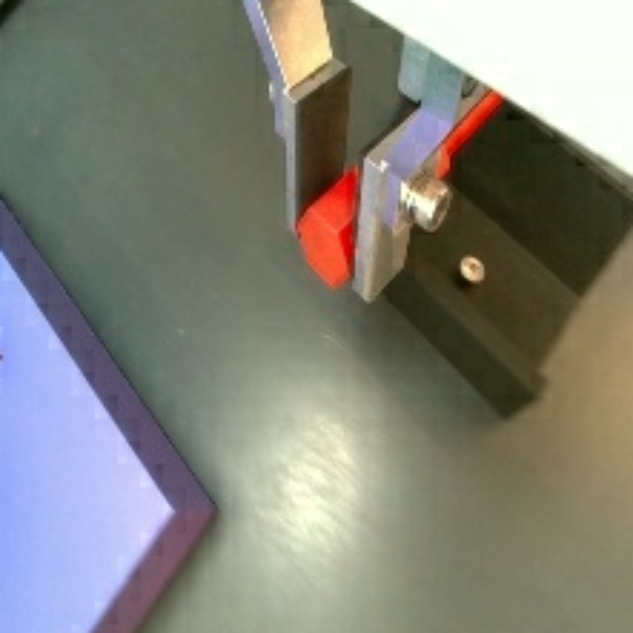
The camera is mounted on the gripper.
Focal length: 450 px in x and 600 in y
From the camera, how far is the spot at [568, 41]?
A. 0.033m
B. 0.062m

B

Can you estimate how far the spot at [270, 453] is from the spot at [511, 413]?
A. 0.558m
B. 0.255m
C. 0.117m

C

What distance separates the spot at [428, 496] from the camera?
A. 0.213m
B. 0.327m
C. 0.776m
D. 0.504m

A

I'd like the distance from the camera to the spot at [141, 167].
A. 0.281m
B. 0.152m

A

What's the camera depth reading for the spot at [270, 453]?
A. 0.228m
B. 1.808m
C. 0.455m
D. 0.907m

A

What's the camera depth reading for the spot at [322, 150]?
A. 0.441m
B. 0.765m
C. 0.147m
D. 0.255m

C

